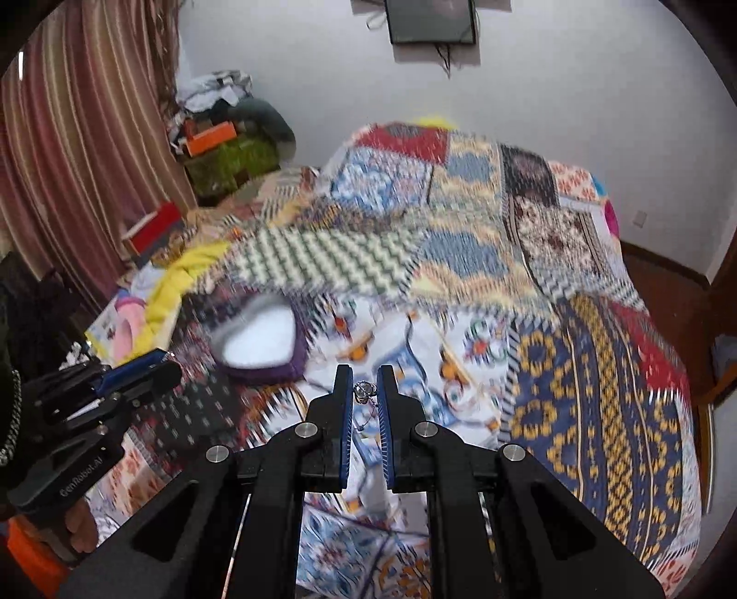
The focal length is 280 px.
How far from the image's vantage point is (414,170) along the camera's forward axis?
2.021 feet

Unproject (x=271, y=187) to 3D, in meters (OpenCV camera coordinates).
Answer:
(-0.354, -0.469, 1.039)

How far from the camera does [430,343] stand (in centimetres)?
25.1

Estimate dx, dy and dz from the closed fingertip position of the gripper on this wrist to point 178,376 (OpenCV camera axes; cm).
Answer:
(-11.4, 0.9, 2.0)

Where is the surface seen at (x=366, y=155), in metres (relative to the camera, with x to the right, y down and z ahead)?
(0.018, -0.361, 0.621)

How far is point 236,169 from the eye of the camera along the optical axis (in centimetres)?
136.6

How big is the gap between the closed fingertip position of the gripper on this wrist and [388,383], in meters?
0.03

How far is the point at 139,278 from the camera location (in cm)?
70.2

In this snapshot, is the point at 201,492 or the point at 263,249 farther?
the point at 263,249

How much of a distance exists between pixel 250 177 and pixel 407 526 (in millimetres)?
1359

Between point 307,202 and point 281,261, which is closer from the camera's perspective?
point 281,261

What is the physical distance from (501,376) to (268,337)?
0.22 m

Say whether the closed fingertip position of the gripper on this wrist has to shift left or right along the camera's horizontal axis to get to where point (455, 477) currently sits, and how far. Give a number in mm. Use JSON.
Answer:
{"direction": "right", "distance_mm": 22}

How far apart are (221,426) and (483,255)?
0.37 meters

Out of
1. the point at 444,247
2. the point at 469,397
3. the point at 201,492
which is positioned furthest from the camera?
the point at 444,247

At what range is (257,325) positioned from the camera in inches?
11.35

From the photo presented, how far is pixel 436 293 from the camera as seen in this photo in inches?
11.34

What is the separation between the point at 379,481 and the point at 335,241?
0.975 ft

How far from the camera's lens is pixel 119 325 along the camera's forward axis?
0.56 meters

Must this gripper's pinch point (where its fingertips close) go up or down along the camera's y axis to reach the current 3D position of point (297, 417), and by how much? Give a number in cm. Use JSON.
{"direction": "down", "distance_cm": 6.1}

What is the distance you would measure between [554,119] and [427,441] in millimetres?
1533

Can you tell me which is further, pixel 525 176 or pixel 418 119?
pixel 418 119

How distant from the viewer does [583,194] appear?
19.80 inches

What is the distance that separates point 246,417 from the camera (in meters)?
0.23

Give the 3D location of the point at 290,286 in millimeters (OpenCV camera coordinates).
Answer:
(-82, -22, 337)

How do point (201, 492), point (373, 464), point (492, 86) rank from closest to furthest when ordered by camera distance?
point (201, 492) → point (373, 464) → point (492, 86)

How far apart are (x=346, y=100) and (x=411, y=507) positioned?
1657 millimetres
